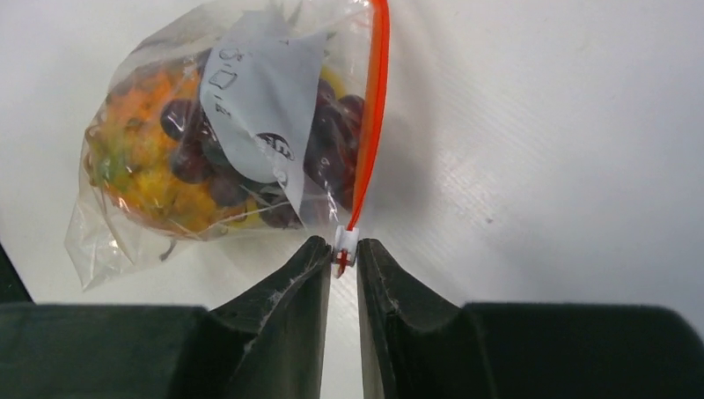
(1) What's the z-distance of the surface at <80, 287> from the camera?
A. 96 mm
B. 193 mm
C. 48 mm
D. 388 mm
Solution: D
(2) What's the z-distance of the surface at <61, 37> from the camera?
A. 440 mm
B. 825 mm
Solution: A
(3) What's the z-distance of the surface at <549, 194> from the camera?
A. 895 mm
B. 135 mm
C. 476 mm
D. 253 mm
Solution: D
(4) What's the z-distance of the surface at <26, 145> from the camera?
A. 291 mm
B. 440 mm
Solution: B
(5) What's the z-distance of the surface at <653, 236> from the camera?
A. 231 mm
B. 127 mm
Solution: A
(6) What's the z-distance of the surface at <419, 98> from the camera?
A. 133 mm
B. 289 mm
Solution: B
